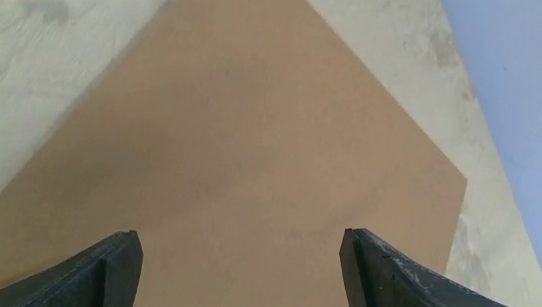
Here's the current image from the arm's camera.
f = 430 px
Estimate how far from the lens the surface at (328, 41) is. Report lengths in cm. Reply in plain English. The surface at (328, 41) appears at a camera distance of 34.7 cm.
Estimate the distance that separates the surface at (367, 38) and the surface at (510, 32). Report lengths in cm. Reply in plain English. Between the surface at (367, 38) and the surface at (510, 32), the distance is 20.2 cm.
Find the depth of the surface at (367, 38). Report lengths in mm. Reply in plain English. The depth of the surface at (367, 38) is 382 mm.
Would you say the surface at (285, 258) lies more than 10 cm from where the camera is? Yes
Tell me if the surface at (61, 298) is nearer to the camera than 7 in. Yes
